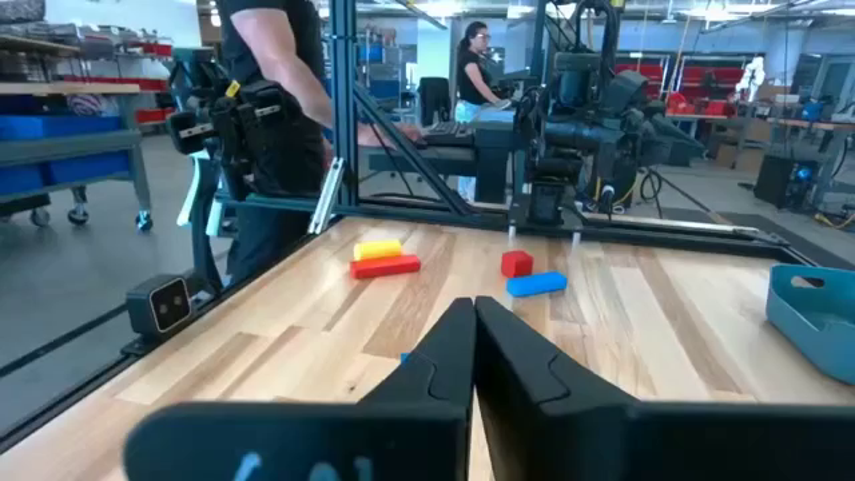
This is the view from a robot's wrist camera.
**Question:** Say whether the blue block at (536, 285) is left of the gripper. (yes/no)
**Answer:** No

**Question:** Please estimate how far the blue block at (536, 285) lies ahead of the gripper tips along its pointing axis. [cm] A rough figure will do.
**Answer:** It's 39 centimeters.

